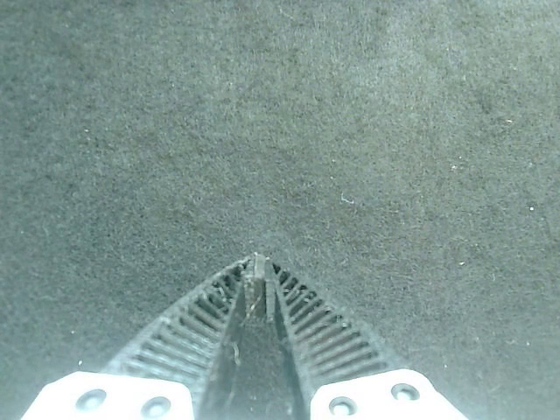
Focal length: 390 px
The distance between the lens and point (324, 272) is 13.6cm.
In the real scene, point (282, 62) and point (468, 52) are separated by 6.8cm, point to point.
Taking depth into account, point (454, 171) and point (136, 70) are 12.1cm apart.
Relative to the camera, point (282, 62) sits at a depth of 14.6cm.
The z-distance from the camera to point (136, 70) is 14.7cm.
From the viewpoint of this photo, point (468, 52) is 14.5cm away.
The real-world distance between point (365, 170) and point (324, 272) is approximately 3.9cm.
